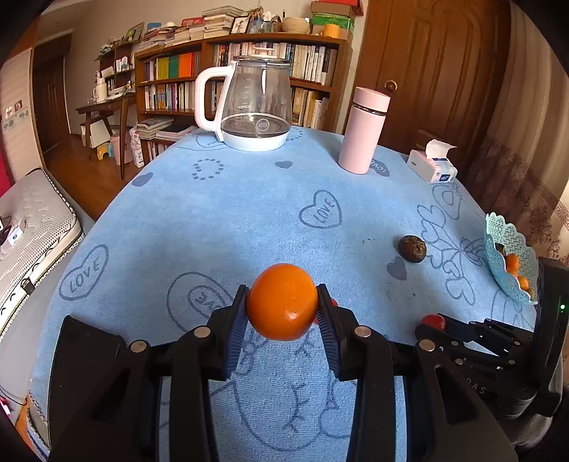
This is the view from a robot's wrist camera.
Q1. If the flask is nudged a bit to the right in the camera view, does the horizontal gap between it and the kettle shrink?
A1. No.

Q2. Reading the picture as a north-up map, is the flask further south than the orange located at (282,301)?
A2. No.

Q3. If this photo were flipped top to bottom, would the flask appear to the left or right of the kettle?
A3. Right.

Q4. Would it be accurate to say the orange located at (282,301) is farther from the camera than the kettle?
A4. No.

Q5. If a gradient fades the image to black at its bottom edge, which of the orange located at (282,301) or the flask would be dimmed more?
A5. The orange.

